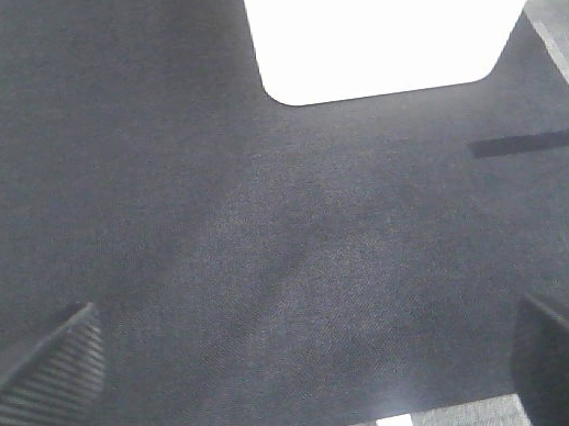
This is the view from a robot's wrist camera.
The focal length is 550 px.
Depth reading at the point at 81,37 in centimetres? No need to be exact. 54
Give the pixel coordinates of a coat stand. no coat stand in view
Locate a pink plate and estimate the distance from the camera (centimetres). no pink plate visible
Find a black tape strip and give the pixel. 532,142
